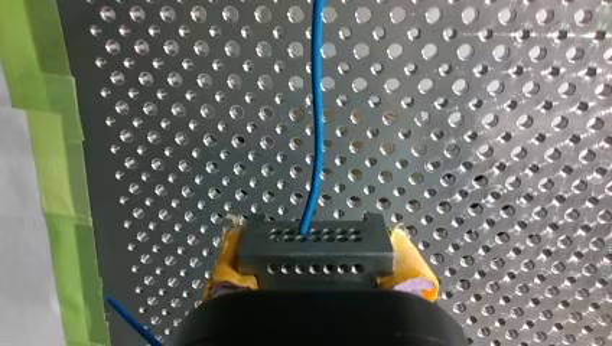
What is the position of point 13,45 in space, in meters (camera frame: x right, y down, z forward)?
(-0.197, -0.094, 0.291)

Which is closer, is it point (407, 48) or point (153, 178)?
point (407, 48)

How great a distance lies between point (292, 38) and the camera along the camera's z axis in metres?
0.26

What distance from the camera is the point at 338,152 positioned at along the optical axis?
287 millimetres

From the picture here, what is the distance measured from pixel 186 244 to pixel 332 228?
23.2 centimetres

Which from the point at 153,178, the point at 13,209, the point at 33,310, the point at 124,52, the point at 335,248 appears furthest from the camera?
the point at 33,310

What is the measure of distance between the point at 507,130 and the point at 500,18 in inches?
2.60

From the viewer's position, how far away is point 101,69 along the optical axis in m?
0.29

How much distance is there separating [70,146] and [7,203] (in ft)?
0.28

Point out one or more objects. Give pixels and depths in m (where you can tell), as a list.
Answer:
- cable (315, 108)
- black connector (315, 250): 0.115 m

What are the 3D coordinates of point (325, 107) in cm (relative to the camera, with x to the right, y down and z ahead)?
(1.1, -5.0, 27.7)

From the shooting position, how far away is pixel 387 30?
25.5cm

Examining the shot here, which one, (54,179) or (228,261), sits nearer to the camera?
(228,261)

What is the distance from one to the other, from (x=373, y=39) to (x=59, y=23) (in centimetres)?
20.1

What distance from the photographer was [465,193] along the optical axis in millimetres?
287

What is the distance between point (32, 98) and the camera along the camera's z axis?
30.4cm

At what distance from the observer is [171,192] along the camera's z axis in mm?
316

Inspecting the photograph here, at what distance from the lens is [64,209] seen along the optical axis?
0.34 metres
